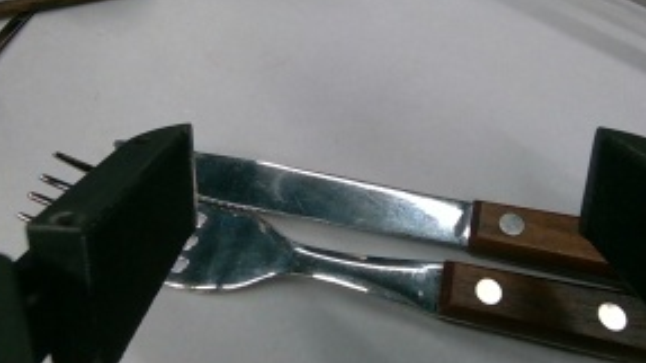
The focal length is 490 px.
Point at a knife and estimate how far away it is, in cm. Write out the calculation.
Location: (523, 235)
Edges: (402, 236), (411, 192)
Span in pixels = √((411 − 402)² + (236 − 192)²) = 45 px
Real span ≈ 1.2 cm
Distance from the camera = focal length × real span / span in pixels = 490 × 1.2 / 45 = 13.1 cm
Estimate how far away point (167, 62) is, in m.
0.175
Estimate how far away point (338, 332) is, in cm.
11.8
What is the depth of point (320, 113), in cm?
15.7
